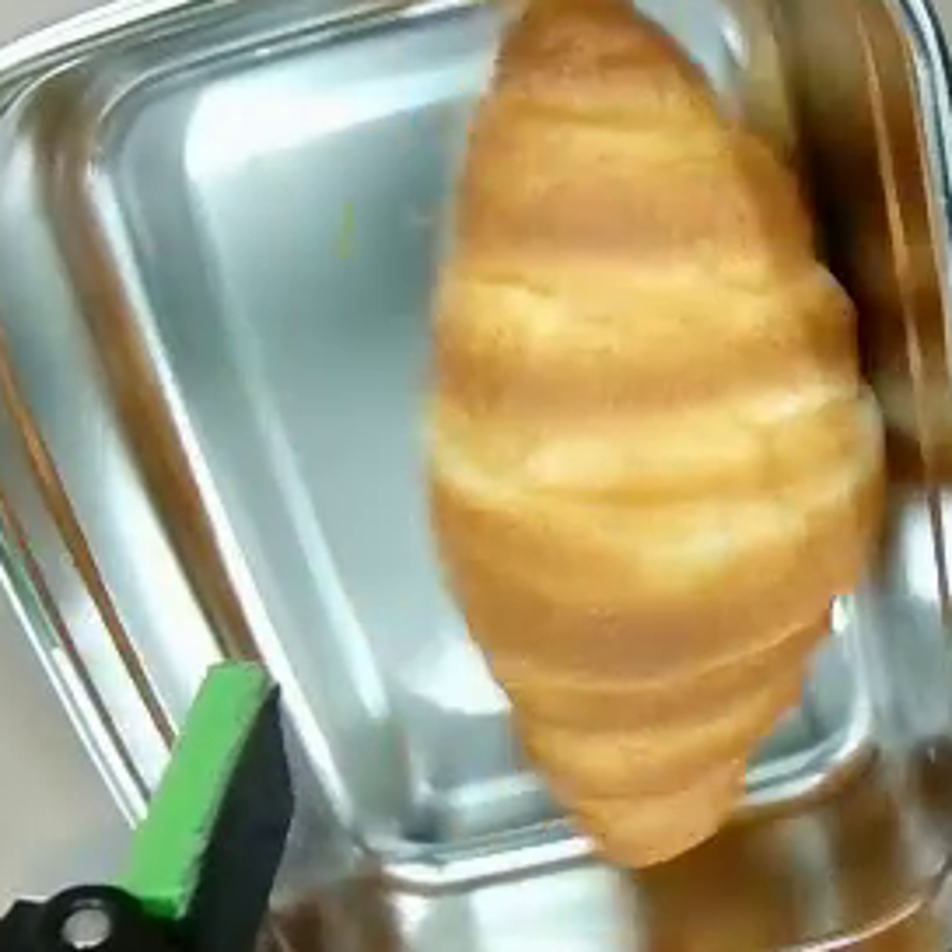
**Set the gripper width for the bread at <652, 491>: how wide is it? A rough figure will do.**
63 millimetres

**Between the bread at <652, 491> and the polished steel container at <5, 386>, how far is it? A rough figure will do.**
86 millimetres

